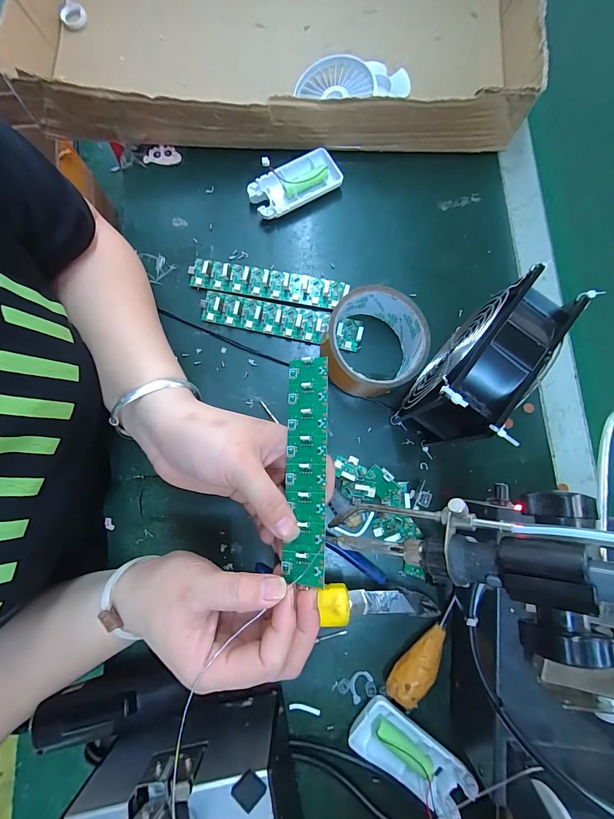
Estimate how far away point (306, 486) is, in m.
0.243
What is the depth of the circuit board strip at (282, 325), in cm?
33.7
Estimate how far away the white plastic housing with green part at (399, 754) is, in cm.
26.8
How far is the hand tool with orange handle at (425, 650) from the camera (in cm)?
27.8
